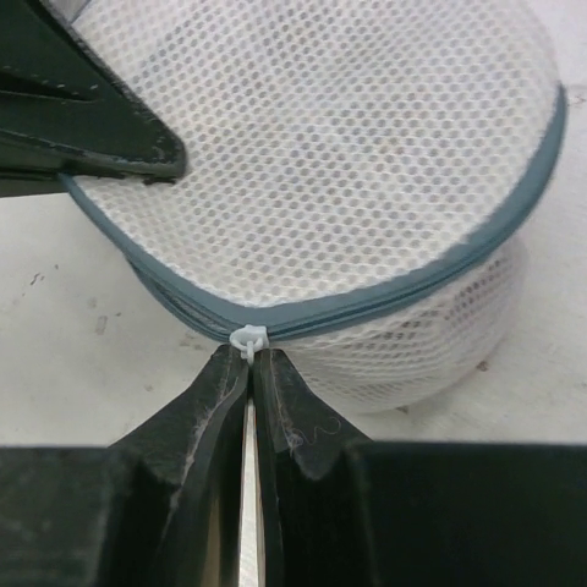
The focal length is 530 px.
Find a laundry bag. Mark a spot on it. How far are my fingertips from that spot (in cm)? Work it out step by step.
Where the fingertips would meet: pixel (249, 357), depth ≈ 14.9 cm
Laundry bag: pixel (362, 113), depth ≈ 16.6 cm
Forward = object depth - fingertip depth = 16.6 - 14.9 = 1.7 cm
Right of the fingertips ≈ 3.5 cm
Down from the fingertips ≈ -7.5 cm
Total distance = sqrt(forward^2 + right^2 + down^2) = sqrt(1.7^2 + 3.5^2 + (-7.5)^2) = 8.4 cm
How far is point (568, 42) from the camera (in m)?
0.313
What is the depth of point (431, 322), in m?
0.160
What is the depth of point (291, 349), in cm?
15.3
